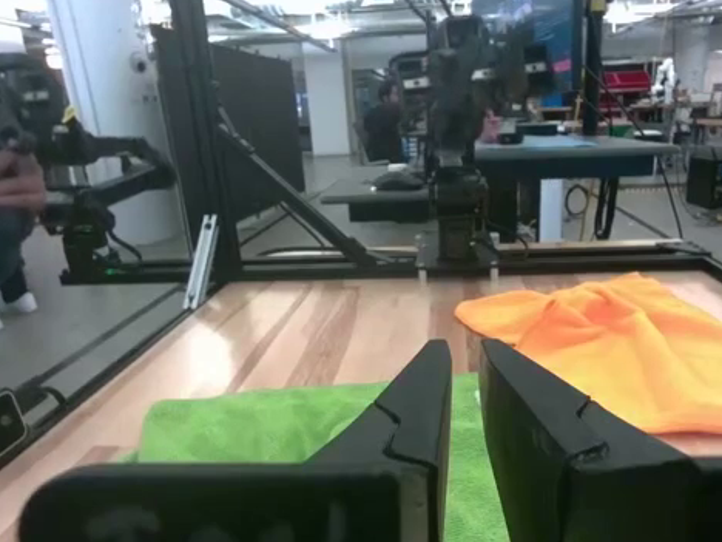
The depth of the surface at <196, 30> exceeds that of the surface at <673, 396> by 29 cm.
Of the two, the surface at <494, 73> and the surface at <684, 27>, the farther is the surface at <684, 27>.
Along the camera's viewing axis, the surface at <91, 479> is 4 cm out.
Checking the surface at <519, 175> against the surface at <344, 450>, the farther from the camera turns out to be the surface at <519, 175>.
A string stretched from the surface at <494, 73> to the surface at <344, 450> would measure 56 cm.
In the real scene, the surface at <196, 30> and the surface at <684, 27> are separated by 494 cm, point to point.
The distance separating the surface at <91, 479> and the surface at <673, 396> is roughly 48 cm.
